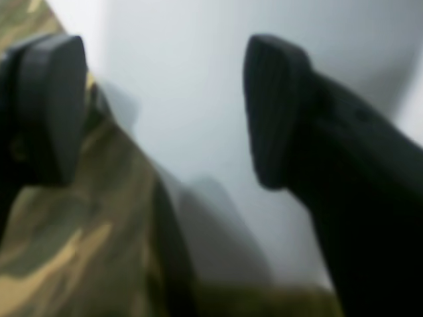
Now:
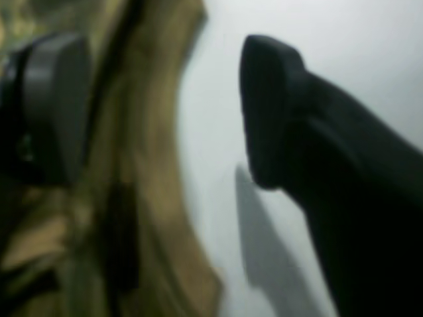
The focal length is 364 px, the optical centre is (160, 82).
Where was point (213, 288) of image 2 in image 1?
out of view
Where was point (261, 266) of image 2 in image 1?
out of view
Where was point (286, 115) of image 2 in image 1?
on the gripper
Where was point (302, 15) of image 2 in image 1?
out of view
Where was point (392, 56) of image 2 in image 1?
out of view
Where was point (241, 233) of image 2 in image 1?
out of view
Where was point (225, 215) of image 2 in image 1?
out of view
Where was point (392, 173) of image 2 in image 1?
on the gripper
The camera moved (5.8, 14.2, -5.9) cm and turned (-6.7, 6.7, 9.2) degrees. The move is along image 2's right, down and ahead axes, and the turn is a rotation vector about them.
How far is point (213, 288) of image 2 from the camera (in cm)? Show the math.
Match in image 1: out of view, so can't triangulate
Depth by eye ≈ 16.7 cm
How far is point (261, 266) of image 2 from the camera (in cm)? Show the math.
Match in image 1: out of view, so can't triangulate
Depth by eye ≈ 16.5 cm
